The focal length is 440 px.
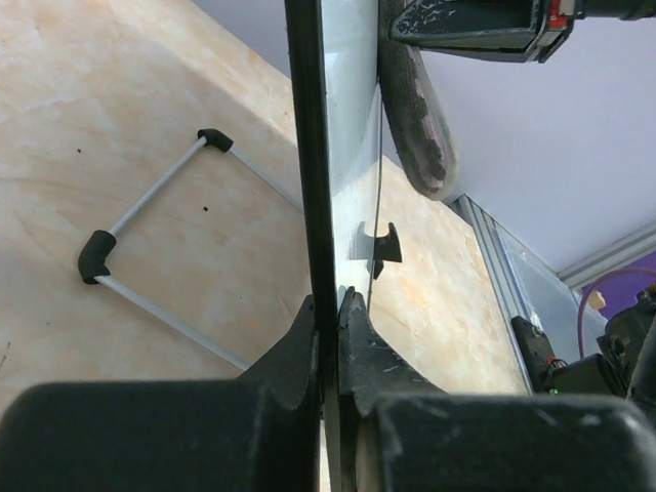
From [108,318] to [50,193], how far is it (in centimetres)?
6.7

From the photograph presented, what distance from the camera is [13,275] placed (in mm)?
176

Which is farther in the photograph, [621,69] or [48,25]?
[621,69]

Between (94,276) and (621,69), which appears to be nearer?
(94,276)

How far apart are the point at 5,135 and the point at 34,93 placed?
0.120 ft

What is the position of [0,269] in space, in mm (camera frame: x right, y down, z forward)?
(-129, 9, 174)

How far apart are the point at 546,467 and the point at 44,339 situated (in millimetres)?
190

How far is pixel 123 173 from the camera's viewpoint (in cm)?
24.3

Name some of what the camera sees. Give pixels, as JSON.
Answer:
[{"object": "thin grey wire bracket", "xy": [157, 256]}]

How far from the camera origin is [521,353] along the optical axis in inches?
19.46

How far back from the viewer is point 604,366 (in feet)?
1.41

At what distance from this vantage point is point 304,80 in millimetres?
76

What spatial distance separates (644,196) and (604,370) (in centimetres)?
39.7

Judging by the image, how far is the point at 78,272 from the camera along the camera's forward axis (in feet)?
0.64

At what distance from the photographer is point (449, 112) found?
574mm

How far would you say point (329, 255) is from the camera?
0.315ft

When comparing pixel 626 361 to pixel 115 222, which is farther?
pixel 626 361

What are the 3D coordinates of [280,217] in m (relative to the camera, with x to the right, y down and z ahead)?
(-0.034, -0.020, 0.321)
